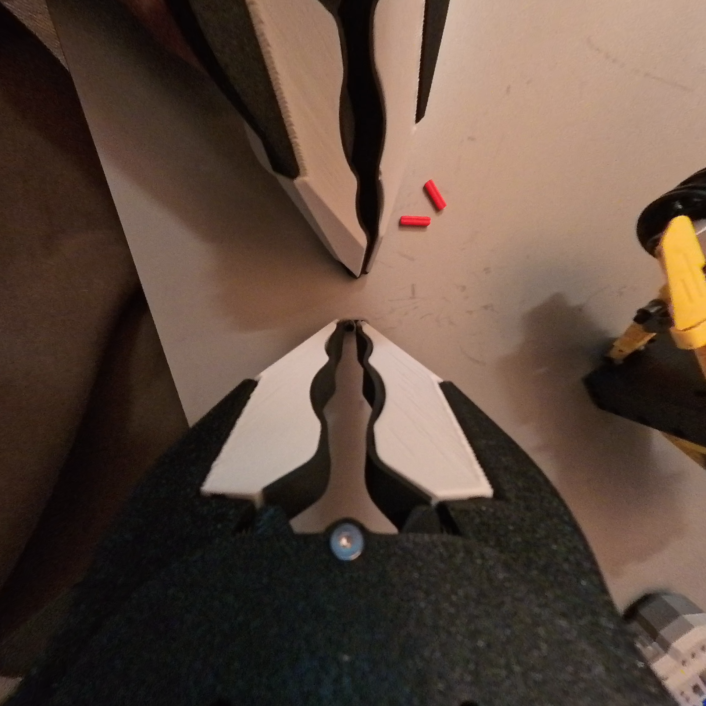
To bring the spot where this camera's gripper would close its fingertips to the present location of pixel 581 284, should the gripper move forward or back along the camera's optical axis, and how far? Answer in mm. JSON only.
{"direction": "forward", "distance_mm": 25}

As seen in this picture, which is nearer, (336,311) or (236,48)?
(236,48)

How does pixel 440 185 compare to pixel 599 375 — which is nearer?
pixel 440 185

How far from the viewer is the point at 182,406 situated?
0.555 feet

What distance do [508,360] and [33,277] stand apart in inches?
9.71

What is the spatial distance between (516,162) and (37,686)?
0.233 metres

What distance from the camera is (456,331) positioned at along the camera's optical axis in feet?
0.579

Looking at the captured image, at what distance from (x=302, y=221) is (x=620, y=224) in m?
0.184

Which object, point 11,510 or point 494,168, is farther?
point 494,168

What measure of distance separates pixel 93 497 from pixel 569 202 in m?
0.305

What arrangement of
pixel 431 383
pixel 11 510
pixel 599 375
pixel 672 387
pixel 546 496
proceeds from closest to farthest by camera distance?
pixel 546 496 → pixel 431 383 → pixel 11 510 → pixel 672 387 → pixel 599 375

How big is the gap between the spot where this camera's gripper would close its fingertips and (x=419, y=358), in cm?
5.0

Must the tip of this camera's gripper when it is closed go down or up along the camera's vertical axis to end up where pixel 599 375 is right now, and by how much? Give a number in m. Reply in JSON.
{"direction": "down", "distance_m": 0.029}

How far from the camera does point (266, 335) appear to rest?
16.7 cm

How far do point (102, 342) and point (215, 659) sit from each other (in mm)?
162

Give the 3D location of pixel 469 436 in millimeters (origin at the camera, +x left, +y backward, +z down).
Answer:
(-30, -77, 22)

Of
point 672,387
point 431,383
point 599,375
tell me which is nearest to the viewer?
point 431,383

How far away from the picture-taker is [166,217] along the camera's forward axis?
151 mm

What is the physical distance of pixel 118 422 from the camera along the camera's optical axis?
0.159 metres

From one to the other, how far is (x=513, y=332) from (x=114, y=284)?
0.224 m

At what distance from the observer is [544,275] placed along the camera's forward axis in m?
0.175

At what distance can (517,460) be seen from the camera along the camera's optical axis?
71mm

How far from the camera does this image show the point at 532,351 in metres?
0.183

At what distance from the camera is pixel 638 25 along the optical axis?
0.503 ft

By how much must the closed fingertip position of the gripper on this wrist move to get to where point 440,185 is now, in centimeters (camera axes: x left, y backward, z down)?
(-4.7, -0.8, -7.6)

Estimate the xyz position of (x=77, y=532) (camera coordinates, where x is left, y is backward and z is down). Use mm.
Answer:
(144, -155, 94)

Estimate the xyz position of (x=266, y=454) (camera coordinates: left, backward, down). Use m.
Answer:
(0.021, -0.072, 0.025)
